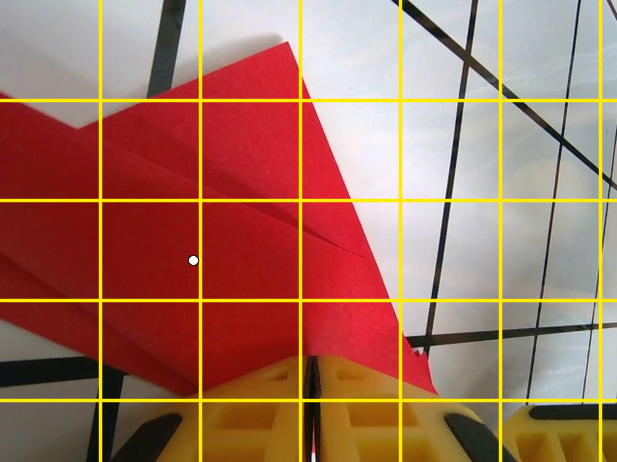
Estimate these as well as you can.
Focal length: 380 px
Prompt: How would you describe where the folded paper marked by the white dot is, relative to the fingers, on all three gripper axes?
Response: Left by 23mm, up by 36mm, back by 7mm.

